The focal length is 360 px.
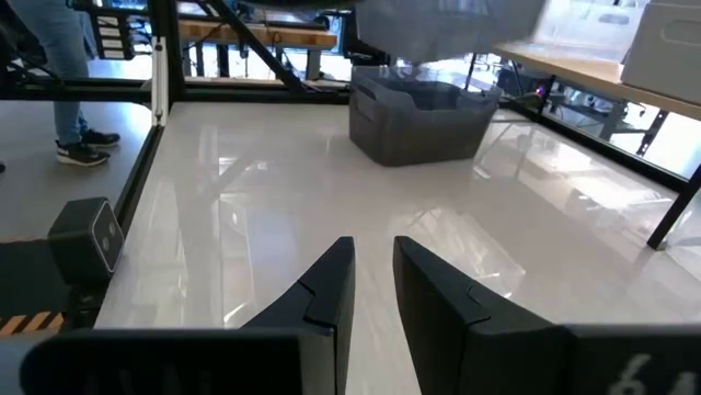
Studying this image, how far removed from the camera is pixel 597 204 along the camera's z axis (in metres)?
0.471

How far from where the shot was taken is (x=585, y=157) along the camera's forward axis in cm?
61.8

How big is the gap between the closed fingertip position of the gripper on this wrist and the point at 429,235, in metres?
0.263

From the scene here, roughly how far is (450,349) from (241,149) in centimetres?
44.8

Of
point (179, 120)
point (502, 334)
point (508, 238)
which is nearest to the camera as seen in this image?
point (502, 334)

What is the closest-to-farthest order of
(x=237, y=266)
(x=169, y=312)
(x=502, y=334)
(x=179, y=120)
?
(x=502, y=334)
(x=169, y=312)
(x=237, y=266)
(x=179, y=120)

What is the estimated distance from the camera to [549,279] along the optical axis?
1.082 feet

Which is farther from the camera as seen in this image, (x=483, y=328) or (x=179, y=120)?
(x=179, y=120)

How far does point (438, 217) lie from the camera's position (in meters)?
0.394

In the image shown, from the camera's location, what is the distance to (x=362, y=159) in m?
0.492

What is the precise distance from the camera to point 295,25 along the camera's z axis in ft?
4.854

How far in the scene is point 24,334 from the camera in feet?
0.730

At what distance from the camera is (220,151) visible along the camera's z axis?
0.462 meters

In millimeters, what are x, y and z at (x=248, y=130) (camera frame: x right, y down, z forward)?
(-157, -103, 530)

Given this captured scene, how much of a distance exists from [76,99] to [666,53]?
0.768m

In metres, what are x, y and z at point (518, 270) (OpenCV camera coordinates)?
(0.150, 0.064, 0.335)

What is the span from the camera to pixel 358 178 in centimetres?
44.8

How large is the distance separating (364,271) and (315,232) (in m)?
0.067

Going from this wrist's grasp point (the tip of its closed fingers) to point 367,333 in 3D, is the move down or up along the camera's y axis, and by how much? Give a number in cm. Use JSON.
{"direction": "down", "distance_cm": 7.4}

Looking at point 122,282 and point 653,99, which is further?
point 653,99

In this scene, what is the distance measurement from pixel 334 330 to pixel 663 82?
480 mm

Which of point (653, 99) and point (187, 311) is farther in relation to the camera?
point (653, 99)

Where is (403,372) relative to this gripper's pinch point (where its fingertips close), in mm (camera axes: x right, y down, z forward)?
(20, 92, 124)

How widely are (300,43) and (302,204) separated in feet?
4.126

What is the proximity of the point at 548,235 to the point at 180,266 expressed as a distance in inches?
14.30

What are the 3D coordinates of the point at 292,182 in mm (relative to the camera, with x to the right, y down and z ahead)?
(-72, -21, 421)

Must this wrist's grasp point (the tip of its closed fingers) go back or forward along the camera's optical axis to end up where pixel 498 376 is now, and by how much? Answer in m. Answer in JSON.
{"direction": "back", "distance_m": 0.055}
